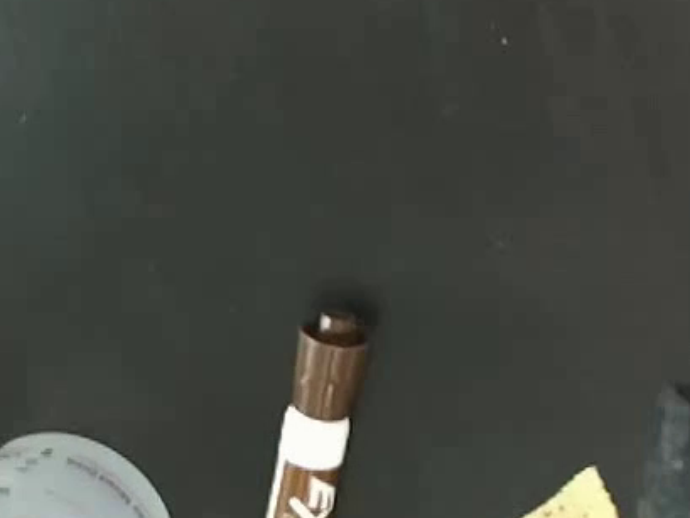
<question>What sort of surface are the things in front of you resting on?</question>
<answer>A plain, dark, flat surface</answer>
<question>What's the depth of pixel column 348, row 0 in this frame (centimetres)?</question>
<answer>31.1</answer>
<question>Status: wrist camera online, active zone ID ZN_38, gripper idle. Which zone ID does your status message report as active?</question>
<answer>The active zone ID is ZN_38.</answer>
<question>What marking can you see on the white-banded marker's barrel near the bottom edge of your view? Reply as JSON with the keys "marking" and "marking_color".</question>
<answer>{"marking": "partly visible large lettering", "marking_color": "white"}</answer>
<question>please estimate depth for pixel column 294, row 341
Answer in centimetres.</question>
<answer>34.2</answer>
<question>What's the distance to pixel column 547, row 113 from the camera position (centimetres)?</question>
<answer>31.3</answer>
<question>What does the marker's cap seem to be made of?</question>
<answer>Brown plastic</answer>
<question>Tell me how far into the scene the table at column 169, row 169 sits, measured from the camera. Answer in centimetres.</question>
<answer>33.2</answer>
